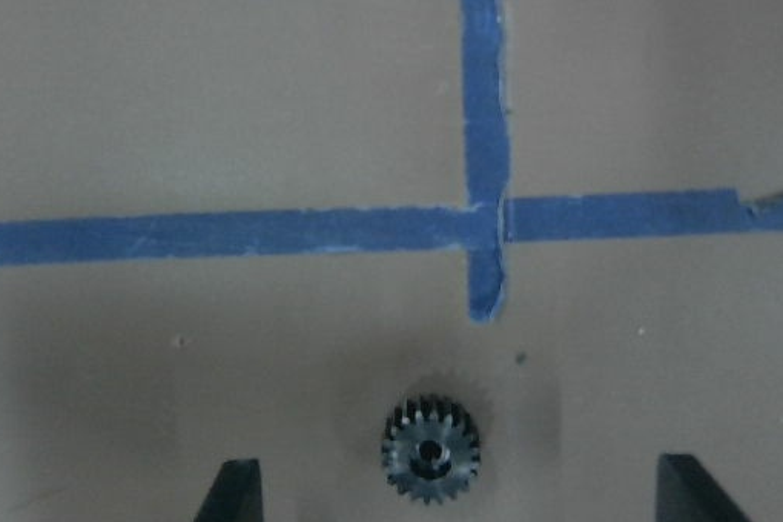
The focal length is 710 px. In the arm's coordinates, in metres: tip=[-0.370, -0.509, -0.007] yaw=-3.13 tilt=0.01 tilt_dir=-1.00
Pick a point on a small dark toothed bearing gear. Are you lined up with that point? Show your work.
Small dark toothed bearing gear: pixel (429, 452)
Spot straight below the gripper: (455, 477)
Error right in the image ≈ -0.006 m
Error up in the image ≈ 0.006 m
Image right, in the arm's axes = (cos(yaw), sin(yaw)) = (cos(-3.13), sin(-3.13)) = (-1.000, -0.012)
Image up, in the arm's axes = (-sin(yaw), cos(yaw)) = (0.012, -1.000)
Move = error right * image right + error up * image up = -0.006 * (-1.000, -0.012) + 0.006 * (0.012, -1.000) = (0.006, -0.006) m
New position = tip + move = (-0.370, -0.509) + (0.006, -0.006) = (-0.364, -0.515) m
Distance to move = sqrt(0.006^2 + (-0.006)^2) = 0.008 m
Lined up (within 0.02 m)? 0.008 < 0.02, so yes
